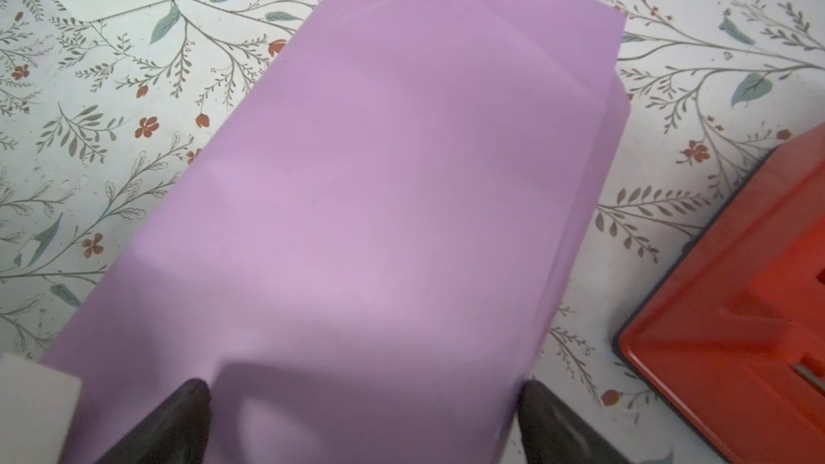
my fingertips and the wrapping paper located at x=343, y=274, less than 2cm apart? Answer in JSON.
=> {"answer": false}
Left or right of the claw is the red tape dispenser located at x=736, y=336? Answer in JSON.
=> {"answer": "right"}
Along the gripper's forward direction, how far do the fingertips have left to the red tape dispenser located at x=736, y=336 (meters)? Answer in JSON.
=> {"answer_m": 0.022}
